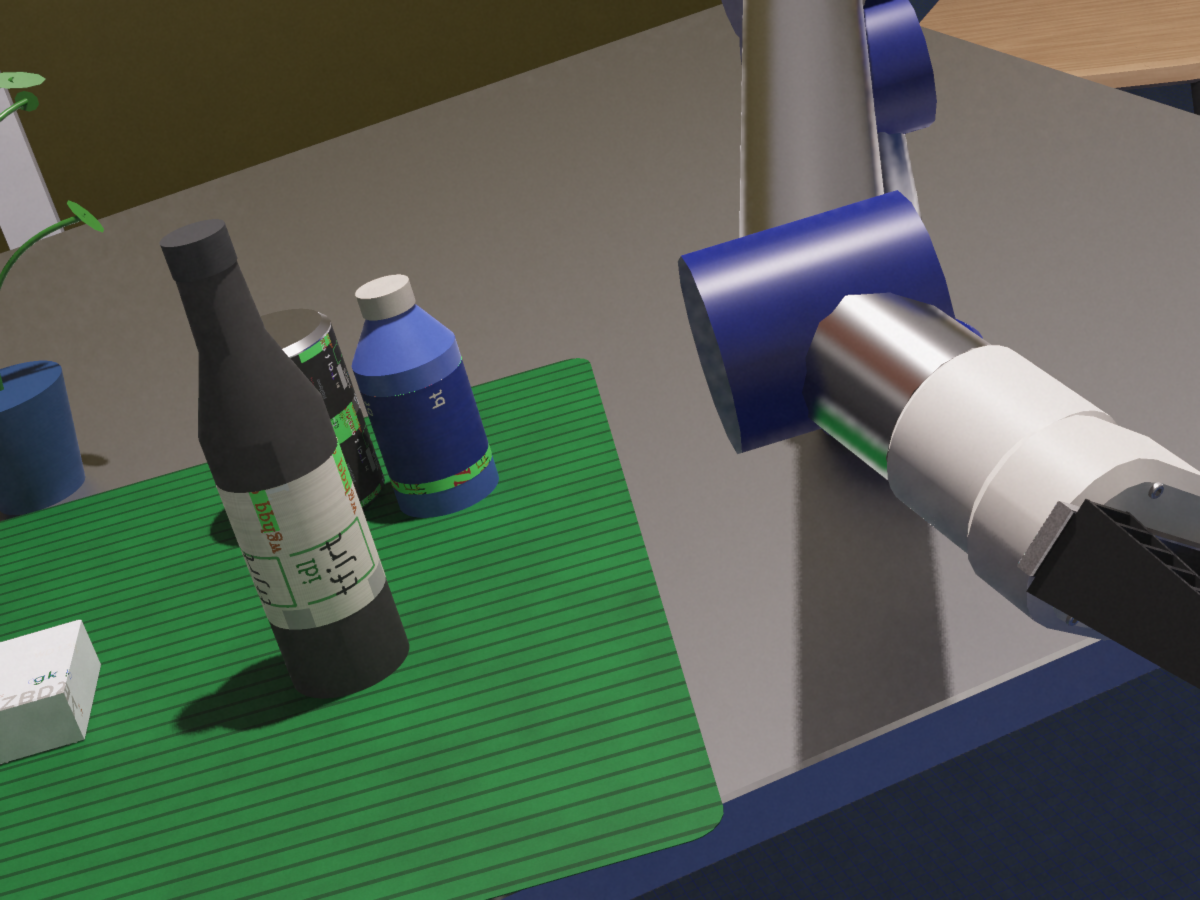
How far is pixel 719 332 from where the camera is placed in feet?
2.093

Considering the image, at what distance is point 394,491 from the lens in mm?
1090

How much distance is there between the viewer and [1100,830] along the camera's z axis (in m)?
1.766

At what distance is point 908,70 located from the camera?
3.074 ft

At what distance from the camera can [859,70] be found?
800mm

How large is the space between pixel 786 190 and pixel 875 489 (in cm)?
30.8

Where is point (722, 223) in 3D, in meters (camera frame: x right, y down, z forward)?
(0.087, -0.161, 1.378)

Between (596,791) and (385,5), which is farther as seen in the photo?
(385,5)

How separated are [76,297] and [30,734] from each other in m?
0.734

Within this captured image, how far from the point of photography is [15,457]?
1.207 meters

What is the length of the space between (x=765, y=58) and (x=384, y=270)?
710mm

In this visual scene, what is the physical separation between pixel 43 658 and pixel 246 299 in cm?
23.9

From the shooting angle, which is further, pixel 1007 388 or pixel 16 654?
pixel 16 654

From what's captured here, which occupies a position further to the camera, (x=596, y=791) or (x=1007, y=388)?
(x=596, y=791)

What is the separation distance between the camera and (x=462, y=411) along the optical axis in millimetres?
1062

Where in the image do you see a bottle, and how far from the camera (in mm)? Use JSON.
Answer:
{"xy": [420, 403], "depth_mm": 1046}

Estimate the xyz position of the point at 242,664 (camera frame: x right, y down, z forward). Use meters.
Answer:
(-0.181, 0.109, 0.983)

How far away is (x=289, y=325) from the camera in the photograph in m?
1.084
